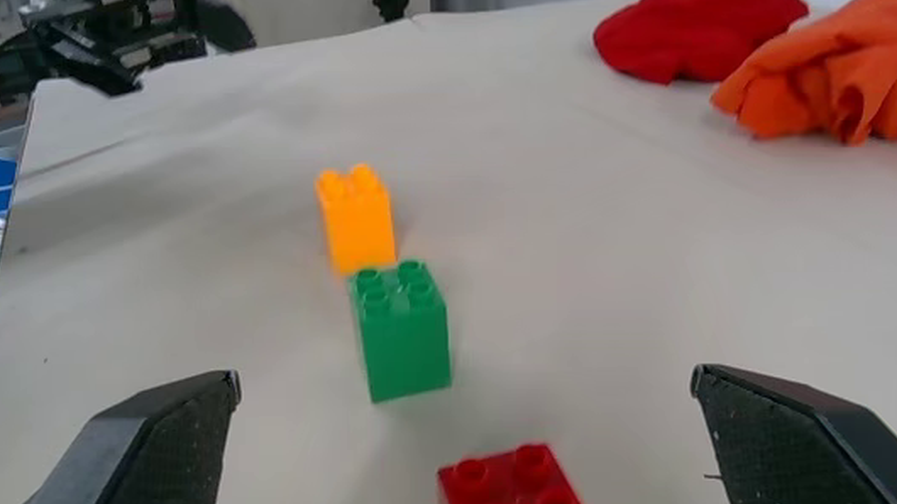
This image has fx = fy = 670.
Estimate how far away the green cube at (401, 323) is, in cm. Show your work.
True size: about 4.7 cm
Endpoints: (391, 269), (416, 393)
Size in the image = sqrt((416 - 391)^2 + (393 - 269)^2) = 126 px
Depth = focal length * true size / size in the image = 670 * 4.7 / 126 = 25.0 cm
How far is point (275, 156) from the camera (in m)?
0.453
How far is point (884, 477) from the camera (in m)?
0.065
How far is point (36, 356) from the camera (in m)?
0.291
